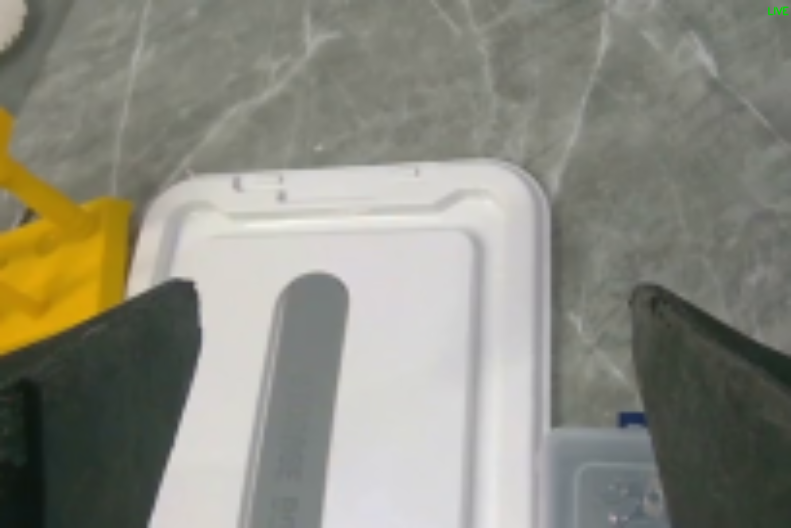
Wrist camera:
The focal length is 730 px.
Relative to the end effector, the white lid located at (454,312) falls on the right.
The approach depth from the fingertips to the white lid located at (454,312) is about 9 cm.
